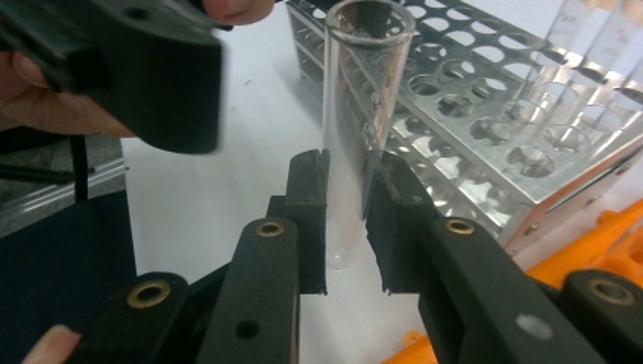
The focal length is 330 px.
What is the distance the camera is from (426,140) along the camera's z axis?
186 mm

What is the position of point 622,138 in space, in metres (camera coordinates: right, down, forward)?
(0.137, -0.020, 0.148)

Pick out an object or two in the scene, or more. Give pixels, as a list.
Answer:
- clear glass tube [357, 129]

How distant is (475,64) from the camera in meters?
0.19

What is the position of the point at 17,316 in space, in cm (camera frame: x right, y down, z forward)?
(-22.8, 10.0, 24.7)

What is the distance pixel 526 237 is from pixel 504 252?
0.13 m

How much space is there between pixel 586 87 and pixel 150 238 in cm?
28.1

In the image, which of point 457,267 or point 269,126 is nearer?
point 457,267

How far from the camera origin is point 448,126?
0.541 ft

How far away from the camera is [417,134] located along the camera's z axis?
0.19 meters

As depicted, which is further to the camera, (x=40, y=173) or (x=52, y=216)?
(x=40, y=173)

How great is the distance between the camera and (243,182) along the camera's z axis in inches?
10.02

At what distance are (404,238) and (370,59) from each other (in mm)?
42

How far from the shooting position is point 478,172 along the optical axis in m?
0.16

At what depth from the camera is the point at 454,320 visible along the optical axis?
65mm

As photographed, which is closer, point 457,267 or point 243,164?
point 457,267

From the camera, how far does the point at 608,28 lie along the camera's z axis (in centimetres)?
15.8

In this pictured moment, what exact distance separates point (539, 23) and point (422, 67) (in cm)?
24.0
